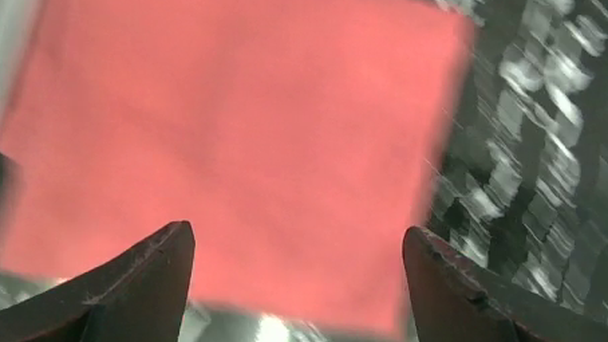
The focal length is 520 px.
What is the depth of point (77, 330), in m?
0.07
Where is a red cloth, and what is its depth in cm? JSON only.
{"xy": [214, 81], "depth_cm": 33.5}
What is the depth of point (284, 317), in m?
0.34
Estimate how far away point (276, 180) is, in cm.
34.1
